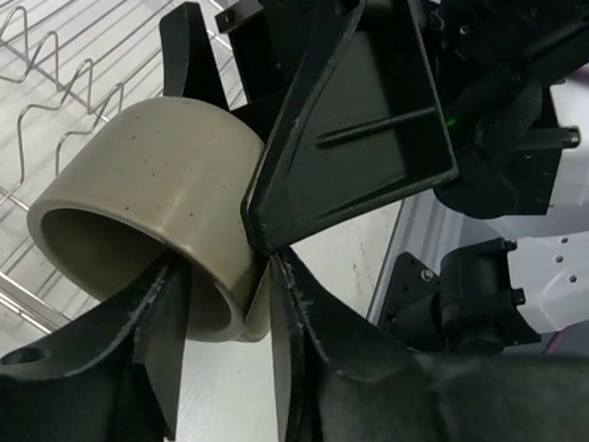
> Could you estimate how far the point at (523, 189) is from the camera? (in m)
0.294 m
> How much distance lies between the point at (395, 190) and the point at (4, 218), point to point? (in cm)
31.8 cm
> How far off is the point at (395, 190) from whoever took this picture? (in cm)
17.2 cm
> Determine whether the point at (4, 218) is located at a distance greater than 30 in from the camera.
no
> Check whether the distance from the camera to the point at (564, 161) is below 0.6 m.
yes
